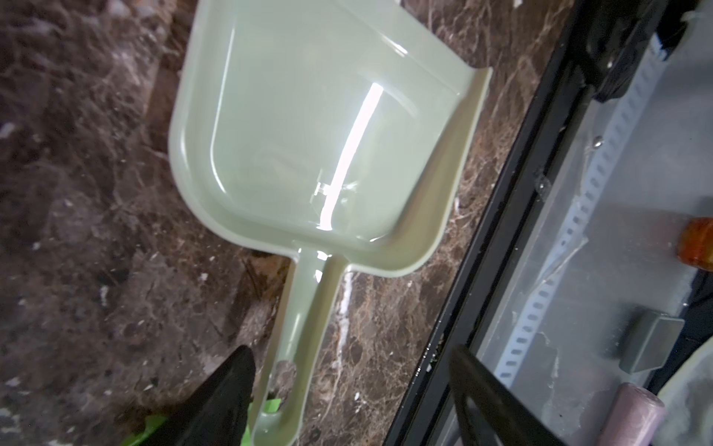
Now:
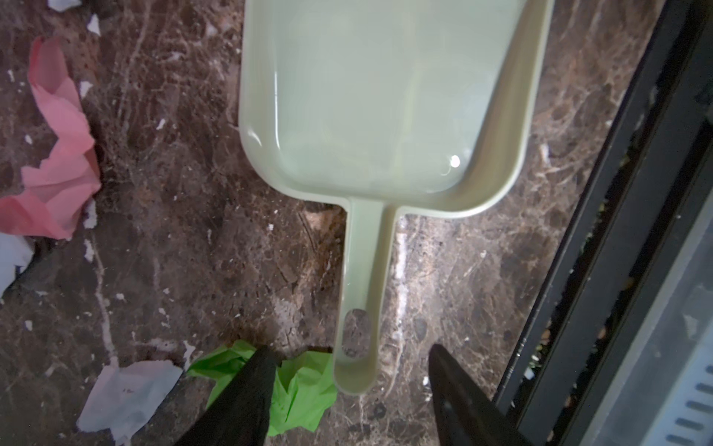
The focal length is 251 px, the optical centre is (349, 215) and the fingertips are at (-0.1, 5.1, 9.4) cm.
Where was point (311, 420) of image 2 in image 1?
out of view
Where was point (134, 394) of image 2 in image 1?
out of view
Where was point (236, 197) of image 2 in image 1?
[153, 243]
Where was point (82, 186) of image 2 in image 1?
out of view
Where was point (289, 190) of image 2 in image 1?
[231, 235]
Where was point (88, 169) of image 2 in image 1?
out of view
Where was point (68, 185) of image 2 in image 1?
out of view
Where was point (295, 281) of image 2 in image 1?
[232, 333]
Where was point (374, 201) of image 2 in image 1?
[321, 250]
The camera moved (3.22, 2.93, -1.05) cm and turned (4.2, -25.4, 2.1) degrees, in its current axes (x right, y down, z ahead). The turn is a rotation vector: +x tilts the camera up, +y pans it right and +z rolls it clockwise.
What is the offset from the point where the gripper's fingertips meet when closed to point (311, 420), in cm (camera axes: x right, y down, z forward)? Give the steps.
Same point in image 1: out of view, so can't triangulate
Depth: about 13.9 cm
Right of the camera: about -2.1 cm
Down from the camera: about 10.6 cm
From the fingertips = (right, down, depth) - fingertips = (-2.1, 10.6, 13.9) - (-0.1, 5.1, 9.4) = (-2.0, 5.5, 4.5) cm
Between the fingers? no
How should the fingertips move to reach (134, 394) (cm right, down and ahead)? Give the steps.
Same point in image 1: out of view, so can't triangulate
Depth: about 14.1 cm
Right of the camera: about -12.1 cm
Down from the camera: about 9.5 cm
From the fingertips = (right, down, depth) - fingertips = (-12.1, 9.5, 14.1) - (-0.1, 5.1, 9.4) = (-12.0, 4.4, 4.7) cm
Between the fingers? no
